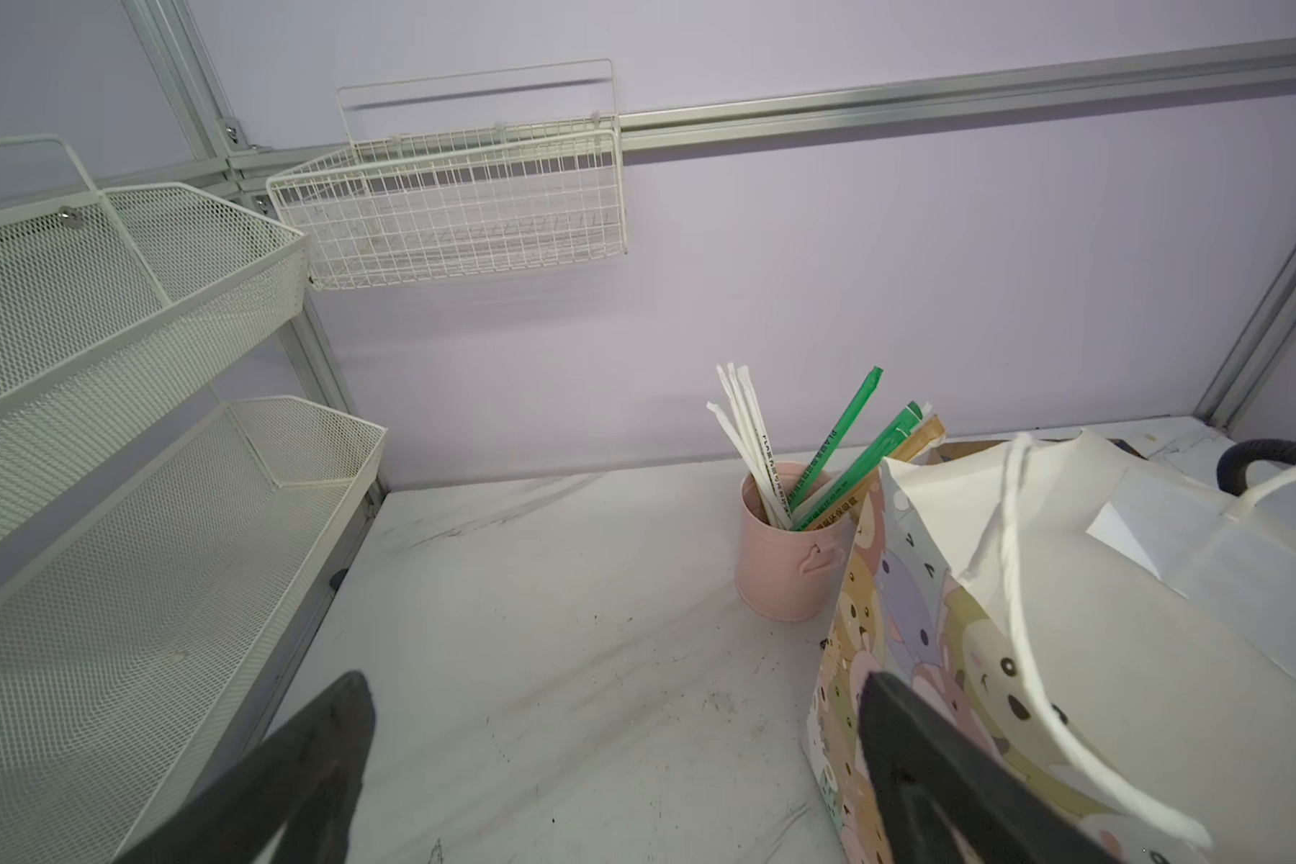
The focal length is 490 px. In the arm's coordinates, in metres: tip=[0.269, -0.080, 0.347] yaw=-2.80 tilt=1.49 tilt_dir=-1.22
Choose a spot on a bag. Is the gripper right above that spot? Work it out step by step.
Bag: pixel (1131, 568)
Going straight down, the gripper lands: below the picture
Gap right in the picture: about 0.245 m
Gap up in the picture: about 0.112 m
Picture right, in the arm's axes = (cos(yaw), sin(yaw)) = (cos(-2.80), sin(-2.80)) = (-0.942, -0.335)
Picture up, in the arm's axes = (-sin(yaw), cos(yaw)) = (0.335, -0.942)
Move = gap right * picture right + gap up * picture up = 0.245 * (-0.942, -0.335) + 0.112 * (0.335, -0.942) = (-0.193, -0.188) m
New position = tip + move = (0.269, -0.080) + (-0.193, -0.188) = (0.076, -0.268) m
Distance to move = sqrt((-0.193)^2 + (-0.188)^2) = 0.269 m
Lined up (within 0.02 m)? 0.269 >= 0.02, so no
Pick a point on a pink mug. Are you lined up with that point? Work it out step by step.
Pink mug: pixel (790, 562)
Going straight down, the gripper lands: below the picture
Gap right in the picture: about 0.134 m
Gap up in the picture: about 0.253 m
Picture right, in the arm's axes = (cos(yaw), sin(yaw)) = (cos(-2.80), sin(-2.80)) = (-0.942, -0.335)
Picture up, in the arm's axes = (-sin(yaw), cos(yaw)) = (0.335, -0.942)
Move = gap right * picture right + gap up * picture up = 0.134 * (-0.942, -0.335) + 0.253 * (0.335, -0.942) = (-0.041, -0.283) m
New position = tip + move = (0.269, -0.080) + (-0.041, -0.283) = (0.228, -0.363) m
Distance to move = sqrt((-0.041)^2 + (-0.283)^2) = 0.286 m
Lined up (within 0.02 m)? 0.286 >= 0.02, so no
